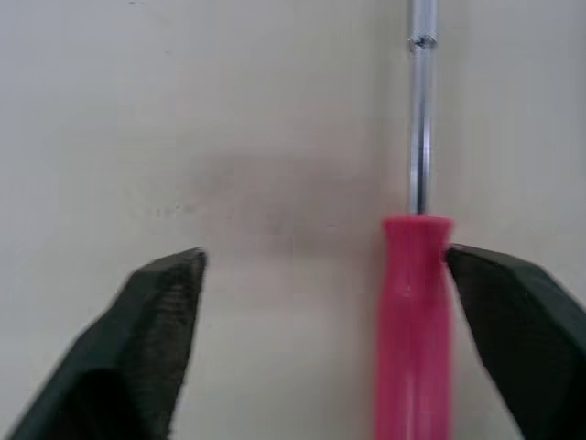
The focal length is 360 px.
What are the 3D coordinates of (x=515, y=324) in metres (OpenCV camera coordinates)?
(0.044, 0.020, 0.071)

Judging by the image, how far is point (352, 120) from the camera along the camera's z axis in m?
0.116

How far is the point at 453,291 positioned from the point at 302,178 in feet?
0.190

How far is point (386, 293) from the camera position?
107 millimetres

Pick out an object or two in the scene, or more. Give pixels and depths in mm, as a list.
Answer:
- screwdriver handle (414, 313): 101 mm

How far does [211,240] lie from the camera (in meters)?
0.114

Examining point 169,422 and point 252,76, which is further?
point 252,76

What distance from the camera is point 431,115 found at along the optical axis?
0.112 metres

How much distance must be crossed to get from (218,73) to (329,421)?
0.115 m

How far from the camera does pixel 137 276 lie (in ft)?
0.246

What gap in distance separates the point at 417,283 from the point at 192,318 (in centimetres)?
6.1

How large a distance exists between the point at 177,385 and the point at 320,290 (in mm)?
52

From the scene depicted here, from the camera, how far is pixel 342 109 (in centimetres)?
11.6

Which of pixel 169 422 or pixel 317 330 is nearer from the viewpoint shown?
pixel 169 422

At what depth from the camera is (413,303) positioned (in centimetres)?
10.1

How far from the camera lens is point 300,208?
115 millimetres

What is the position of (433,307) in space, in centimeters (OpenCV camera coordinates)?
(3.9, 2.4, 10.1)
